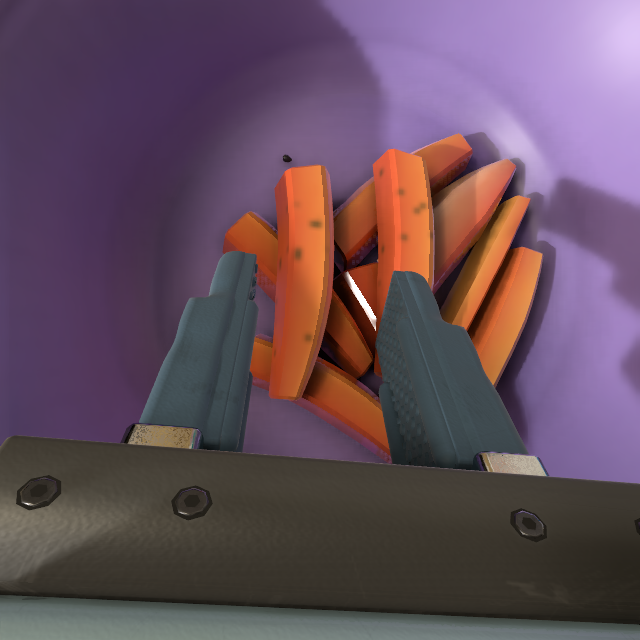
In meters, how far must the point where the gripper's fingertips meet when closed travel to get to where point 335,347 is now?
0.113

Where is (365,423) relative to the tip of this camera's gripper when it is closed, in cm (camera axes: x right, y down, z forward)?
(2.4, 6.1, 10.3)

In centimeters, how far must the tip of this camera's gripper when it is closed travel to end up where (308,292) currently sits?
8.6

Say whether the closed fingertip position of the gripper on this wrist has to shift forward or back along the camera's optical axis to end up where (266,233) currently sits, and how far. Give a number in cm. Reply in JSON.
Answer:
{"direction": "forward", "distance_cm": 11.2}

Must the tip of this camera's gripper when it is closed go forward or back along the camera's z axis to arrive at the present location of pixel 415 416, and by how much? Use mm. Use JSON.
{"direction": "back", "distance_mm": 42}

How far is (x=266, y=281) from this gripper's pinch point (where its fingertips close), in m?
0.121

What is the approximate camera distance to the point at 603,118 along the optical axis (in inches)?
10.40

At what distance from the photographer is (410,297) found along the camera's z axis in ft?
0.439

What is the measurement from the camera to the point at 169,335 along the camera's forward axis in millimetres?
274

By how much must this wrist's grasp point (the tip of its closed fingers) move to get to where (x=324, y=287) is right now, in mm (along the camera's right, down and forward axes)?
(2, -10, 88)

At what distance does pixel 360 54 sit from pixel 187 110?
0.369 ft

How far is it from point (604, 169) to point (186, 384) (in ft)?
0.902

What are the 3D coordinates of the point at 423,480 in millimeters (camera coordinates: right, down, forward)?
(14, 22, 67)

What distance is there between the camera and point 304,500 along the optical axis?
0.061 meters

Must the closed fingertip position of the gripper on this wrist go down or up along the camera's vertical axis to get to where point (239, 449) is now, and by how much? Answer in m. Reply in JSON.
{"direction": "down", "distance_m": 0.036}

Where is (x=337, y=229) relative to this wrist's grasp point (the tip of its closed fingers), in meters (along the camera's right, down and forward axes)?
(0.010, -0.045, 0.117)

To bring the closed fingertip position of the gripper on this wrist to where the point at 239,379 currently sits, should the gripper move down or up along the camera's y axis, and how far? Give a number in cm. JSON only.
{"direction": "down", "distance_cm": 1.8}

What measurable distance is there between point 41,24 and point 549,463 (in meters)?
0.291

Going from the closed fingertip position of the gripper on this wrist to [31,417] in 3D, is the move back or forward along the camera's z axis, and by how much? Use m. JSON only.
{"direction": "forward", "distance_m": 0.028}

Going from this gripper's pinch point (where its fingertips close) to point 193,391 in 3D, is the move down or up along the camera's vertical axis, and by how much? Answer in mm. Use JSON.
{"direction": "down", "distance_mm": 19}
